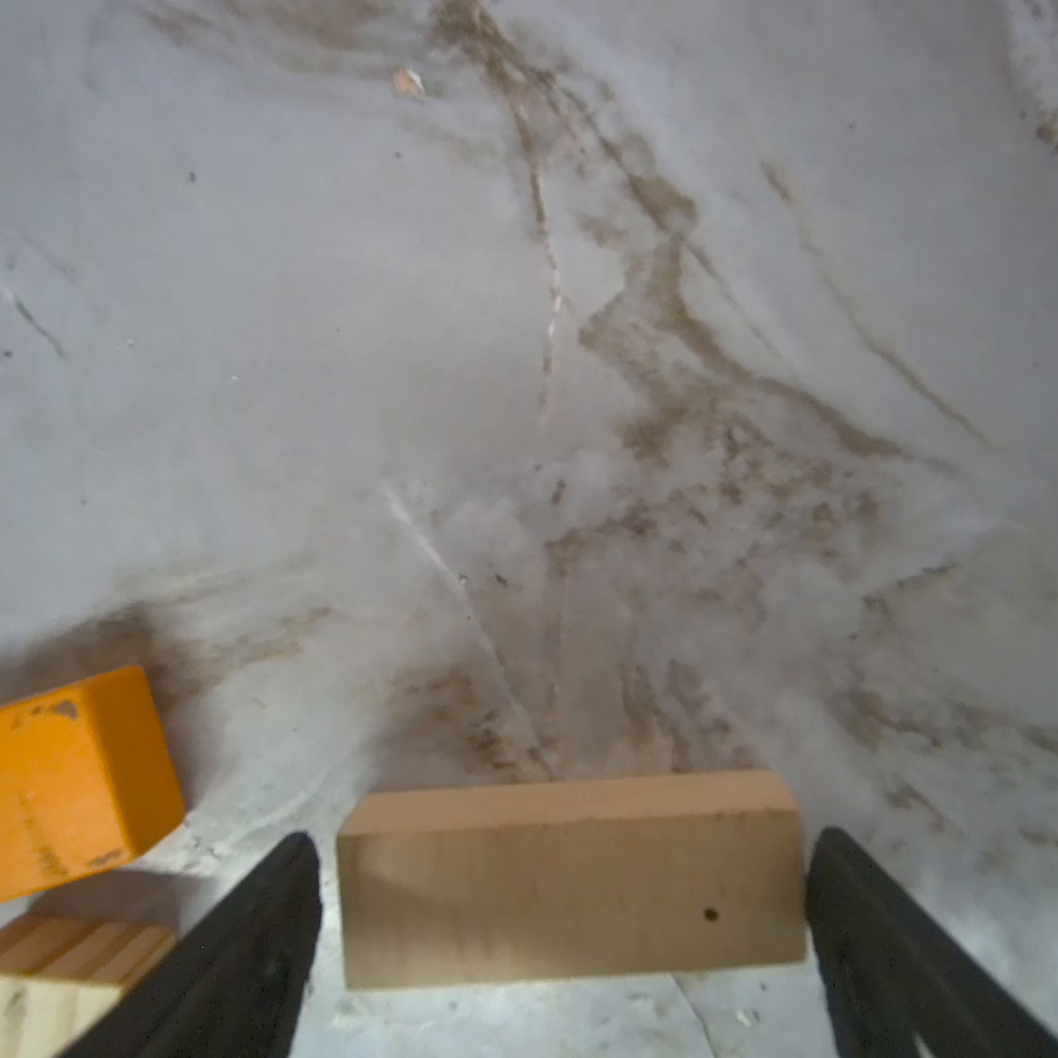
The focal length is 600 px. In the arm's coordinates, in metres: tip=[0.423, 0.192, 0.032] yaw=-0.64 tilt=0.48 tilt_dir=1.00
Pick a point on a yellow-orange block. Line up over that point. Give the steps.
Yellow-orange block: pixel (10, 802)
Going straight down, the gripper lands at: (557, 864)
Offset right in the image ≈ -0.087 m
Offset up in the image ≈ 0.009 m
Image right, in the arm's axes = (cos(yaw), sin(yaw)) = (cos(-0.64), sin(-0.64)) = (0.802, -0.597)
Image up, in the arm's axes = (-sin(yaw), cos(yaw)) = (0.597, 0.802)
Move = offset right × image right + offset up × image up = -0.087 × (0.802, -0.597) + 0.009 × (0.597, 0.802) = (-0.064, 0.059) m
Goal = tip + move = (0.423, 0.192) + (-0.064, 0.059) = (0.359, 0.251) m
Length of the move = √((-0.064)² + 0.059²) = 0.087 m
Lined up already (within 0.02 m)? 0.087 ≥ 0.02, so no
